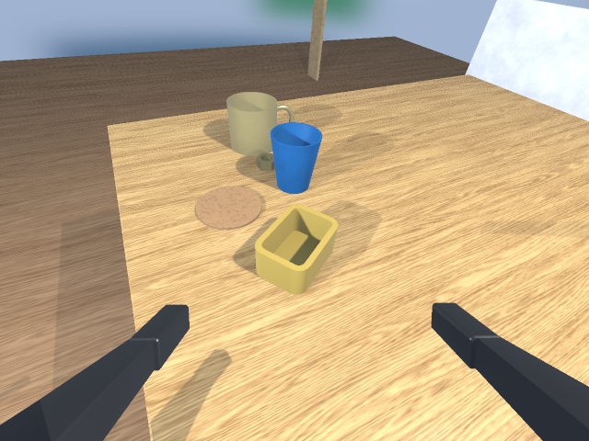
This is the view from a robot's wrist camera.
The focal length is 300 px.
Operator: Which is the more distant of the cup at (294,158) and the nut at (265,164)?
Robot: The nut
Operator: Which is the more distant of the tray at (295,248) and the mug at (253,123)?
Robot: The mug
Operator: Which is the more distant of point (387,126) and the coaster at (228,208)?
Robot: Point (387,126)
